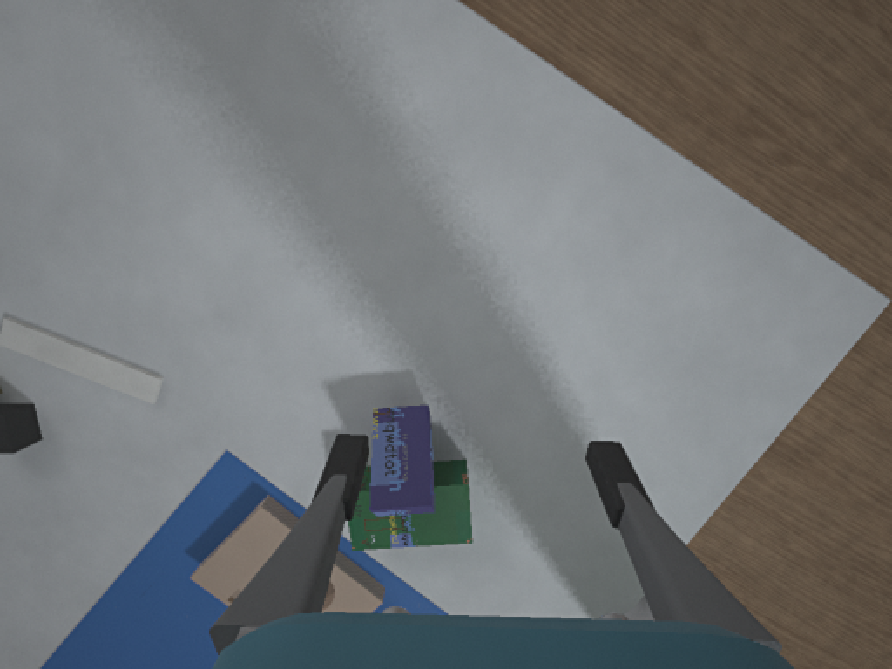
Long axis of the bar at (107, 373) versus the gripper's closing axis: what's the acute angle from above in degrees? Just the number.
22

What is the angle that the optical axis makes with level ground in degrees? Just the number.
77

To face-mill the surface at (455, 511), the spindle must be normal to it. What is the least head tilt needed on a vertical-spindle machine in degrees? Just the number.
0

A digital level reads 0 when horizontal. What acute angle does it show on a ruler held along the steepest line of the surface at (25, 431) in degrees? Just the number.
90

